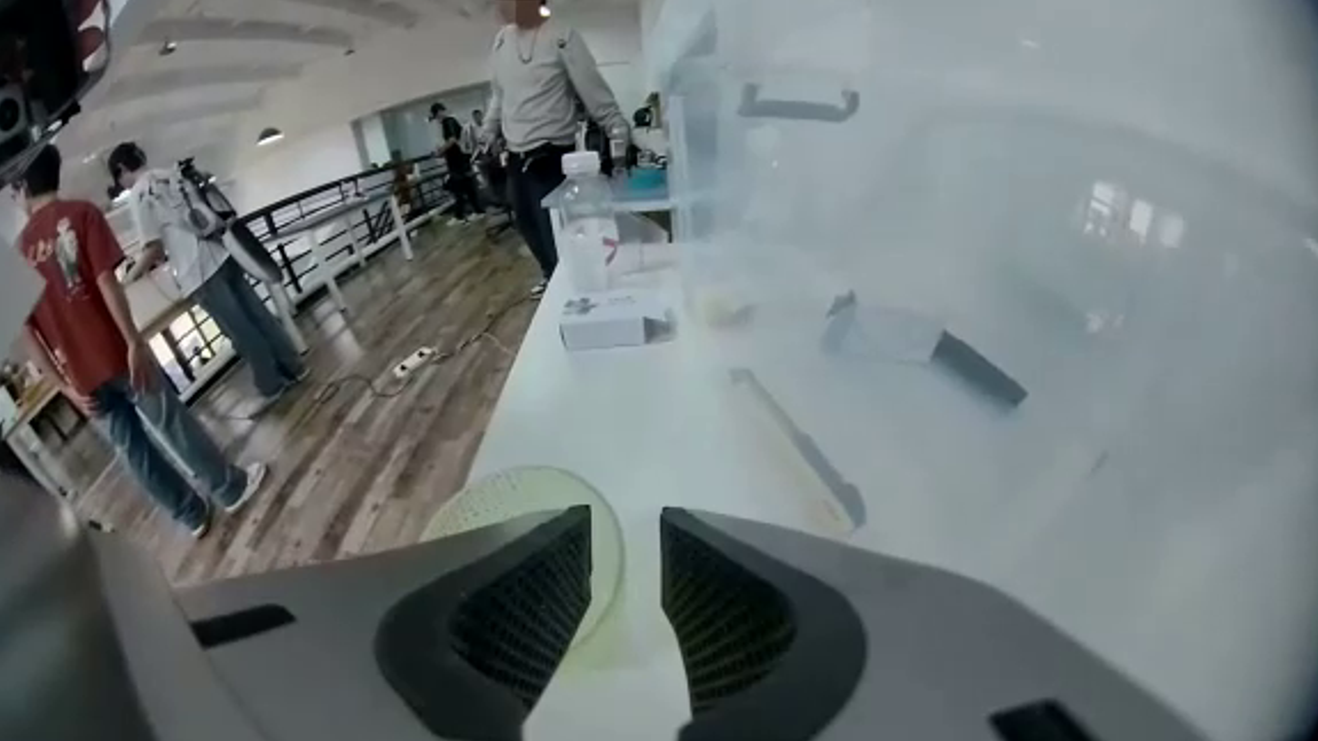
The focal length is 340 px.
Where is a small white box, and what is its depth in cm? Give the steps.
Pixel: (626, 315)
Edge pixels: (559, 323), (667, 314)
Size in pixels = √((667 - 559)² + (323 - 314)²) = 108 px
Real size ≈ 10.9 cm
Depth = focal length · real size / size in pixels = 340 · 10.9 / 108 = 34.3 cm
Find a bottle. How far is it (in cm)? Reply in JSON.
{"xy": [585, 200], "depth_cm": 35.3}
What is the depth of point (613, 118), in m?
1.272
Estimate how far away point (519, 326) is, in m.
1.933
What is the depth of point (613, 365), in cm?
33.3
